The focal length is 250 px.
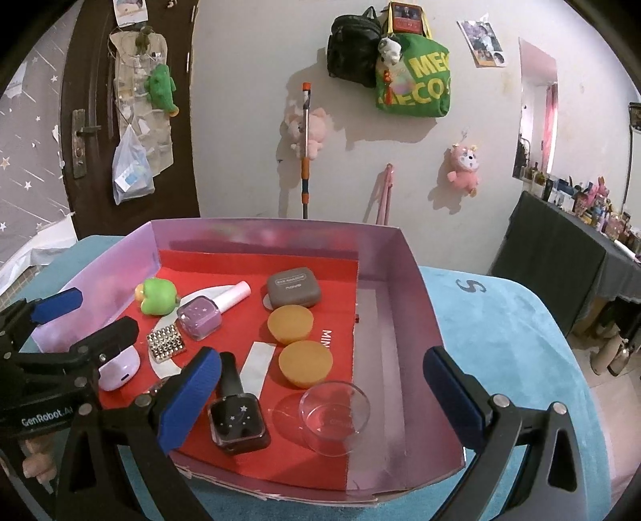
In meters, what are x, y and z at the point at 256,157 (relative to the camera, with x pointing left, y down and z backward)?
(0.330, -0.616, -1.114)

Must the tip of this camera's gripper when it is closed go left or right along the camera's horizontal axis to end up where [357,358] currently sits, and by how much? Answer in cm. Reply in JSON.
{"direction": "right", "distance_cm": 2.8}

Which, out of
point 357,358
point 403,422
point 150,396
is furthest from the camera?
point 357,358

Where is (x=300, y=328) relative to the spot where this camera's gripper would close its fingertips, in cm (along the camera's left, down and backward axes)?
(1.7, 0.3, -6.1)

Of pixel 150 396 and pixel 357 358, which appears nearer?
pixel 150 396

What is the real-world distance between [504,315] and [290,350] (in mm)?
242

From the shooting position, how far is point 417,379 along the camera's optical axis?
0.137m

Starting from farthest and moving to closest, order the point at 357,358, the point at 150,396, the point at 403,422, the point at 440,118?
the point at 440,118 → the point at 357,358 → the point at 403,422 → the point at 150,396

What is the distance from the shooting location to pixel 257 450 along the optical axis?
12.1 cm

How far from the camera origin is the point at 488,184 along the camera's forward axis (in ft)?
3.204

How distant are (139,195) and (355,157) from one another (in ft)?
3.185

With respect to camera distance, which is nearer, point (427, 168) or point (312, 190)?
point (427, 168)

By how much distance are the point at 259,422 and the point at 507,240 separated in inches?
58.55

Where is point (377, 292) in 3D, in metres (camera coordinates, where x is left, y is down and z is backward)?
(-0.060, 0.015, -0.258)

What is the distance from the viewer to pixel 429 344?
0.129 metres

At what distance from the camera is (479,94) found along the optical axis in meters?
0.733

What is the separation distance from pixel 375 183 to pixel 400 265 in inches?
39.79

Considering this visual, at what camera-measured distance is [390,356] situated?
18.8 centimetres

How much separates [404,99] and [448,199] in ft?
1.822

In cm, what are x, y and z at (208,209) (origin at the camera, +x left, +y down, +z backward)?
(67.1, -40.9, -132.3)

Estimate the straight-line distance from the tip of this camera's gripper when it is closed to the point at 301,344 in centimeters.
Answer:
5.0

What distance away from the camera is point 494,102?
729 mm

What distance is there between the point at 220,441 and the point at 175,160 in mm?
1333

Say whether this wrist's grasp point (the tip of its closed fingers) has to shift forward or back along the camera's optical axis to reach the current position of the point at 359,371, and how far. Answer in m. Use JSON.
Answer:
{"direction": "forward", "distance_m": 0.049}

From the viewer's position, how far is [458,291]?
10.39 inches

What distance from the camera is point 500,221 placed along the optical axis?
1.067 meters

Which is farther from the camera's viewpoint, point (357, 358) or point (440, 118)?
point (440, 118)
